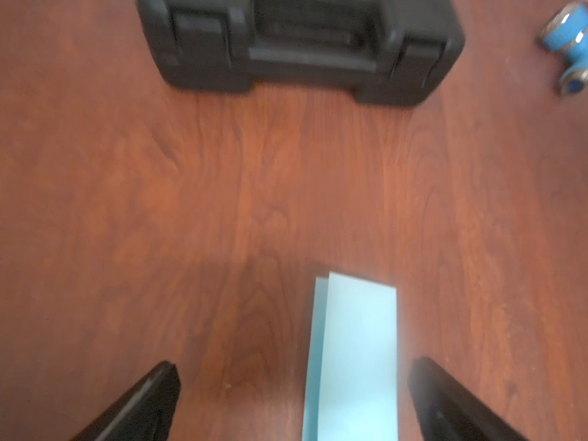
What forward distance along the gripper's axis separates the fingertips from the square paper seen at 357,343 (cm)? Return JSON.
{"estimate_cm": 3.9}
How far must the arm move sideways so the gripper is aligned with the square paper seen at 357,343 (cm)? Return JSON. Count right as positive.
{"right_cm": 3.6}
